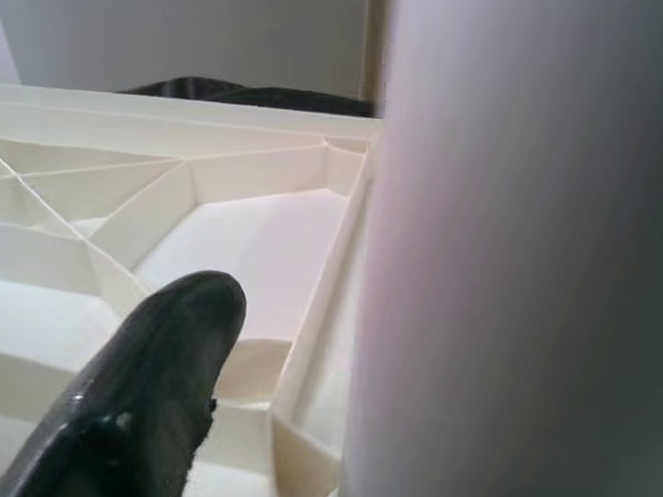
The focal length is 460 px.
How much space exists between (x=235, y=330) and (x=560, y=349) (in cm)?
6.1

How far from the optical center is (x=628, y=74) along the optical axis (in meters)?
0.06

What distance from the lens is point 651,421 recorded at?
54 millimetres

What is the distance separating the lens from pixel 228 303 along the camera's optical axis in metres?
0.09

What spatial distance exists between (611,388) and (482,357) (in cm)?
1.5

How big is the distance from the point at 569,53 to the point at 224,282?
73 mm

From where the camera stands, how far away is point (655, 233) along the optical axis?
47mm

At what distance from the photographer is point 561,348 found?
0.06 metres

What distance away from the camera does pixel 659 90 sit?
6.0 cm

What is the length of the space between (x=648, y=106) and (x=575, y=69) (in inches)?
0.43

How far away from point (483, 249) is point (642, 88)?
32 millimetres

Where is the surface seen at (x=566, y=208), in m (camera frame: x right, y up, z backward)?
(0.025, 0.004, -0.049)

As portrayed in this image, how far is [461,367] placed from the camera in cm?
6.4

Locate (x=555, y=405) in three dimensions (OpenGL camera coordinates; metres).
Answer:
(0.028, -0.019, -0.057)

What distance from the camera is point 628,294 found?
0.05 metres

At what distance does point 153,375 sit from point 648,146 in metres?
0.07

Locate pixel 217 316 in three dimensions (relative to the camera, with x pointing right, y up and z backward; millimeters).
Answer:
(-21, -12, -84)

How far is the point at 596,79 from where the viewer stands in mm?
63
